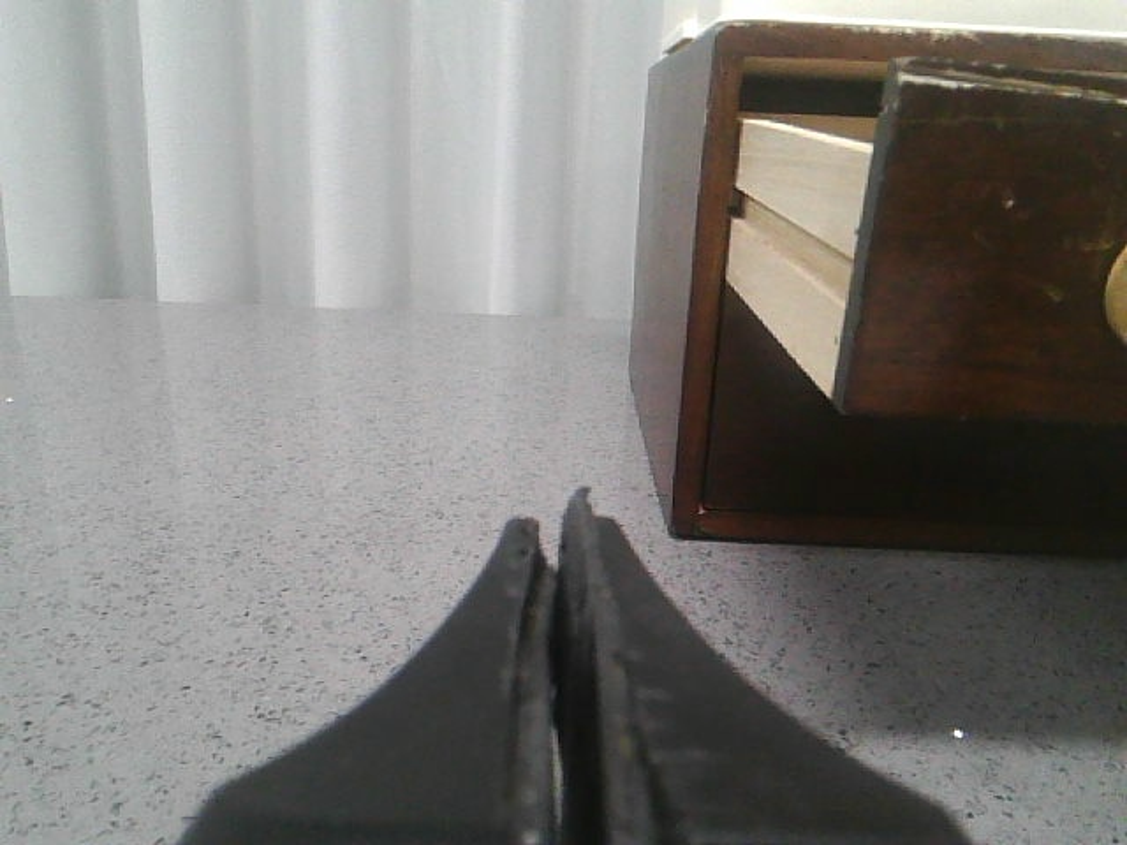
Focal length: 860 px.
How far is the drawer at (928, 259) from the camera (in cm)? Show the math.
True size: about 7.8 cm
Endpoints: (925, 415), (933, 60)
Apparent size = sqrt((933 - 925)^2 + (415 - 60)^2) = 355 px
Depth = focal length * true size / apparent size = 860 * 7.8 / 355 = 18.9 cm
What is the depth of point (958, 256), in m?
0.191
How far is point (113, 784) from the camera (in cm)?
23.0
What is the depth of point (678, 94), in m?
0.405
